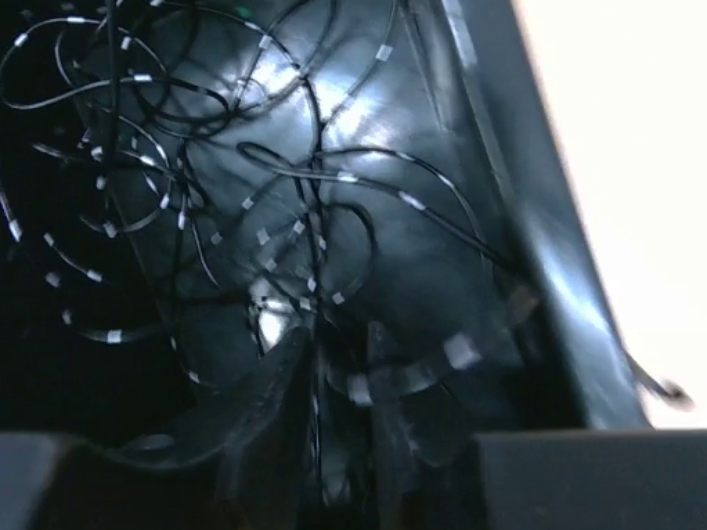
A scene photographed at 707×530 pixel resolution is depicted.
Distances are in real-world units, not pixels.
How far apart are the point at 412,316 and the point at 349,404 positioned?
3.2 centimetres

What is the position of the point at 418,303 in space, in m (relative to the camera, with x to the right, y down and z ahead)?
(0.018, 0.011, 0.154)

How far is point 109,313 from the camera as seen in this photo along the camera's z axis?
0.485 ft

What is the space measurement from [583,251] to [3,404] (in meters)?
0.116

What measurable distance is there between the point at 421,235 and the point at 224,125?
6.3 centimetres

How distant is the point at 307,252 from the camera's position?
0.157m

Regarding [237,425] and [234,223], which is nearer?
[237,425]

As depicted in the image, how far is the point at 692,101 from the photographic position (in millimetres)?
137

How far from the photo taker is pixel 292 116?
5.94 inches

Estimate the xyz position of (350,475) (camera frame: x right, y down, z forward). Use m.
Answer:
(-0.001, 0.063, 0.163)

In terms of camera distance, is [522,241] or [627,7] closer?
[522,241]

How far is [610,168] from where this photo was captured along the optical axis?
14.4cm

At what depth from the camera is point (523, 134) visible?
74mm

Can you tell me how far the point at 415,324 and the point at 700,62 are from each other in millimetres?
99

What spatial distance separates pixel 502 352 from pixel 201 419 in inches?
3.71

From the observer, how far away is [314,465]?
164 millimetres

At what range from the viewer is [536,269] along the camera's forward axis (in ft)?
0.256

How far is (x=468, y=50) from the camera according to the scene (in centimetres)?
7.3

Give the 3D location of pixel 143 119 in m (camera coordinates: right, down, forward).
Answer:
(-0.061, -0.042, 0.158)

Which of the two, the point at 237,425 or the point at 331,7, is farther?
the point at 331,7

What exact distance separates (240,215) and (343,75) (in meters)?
0.049
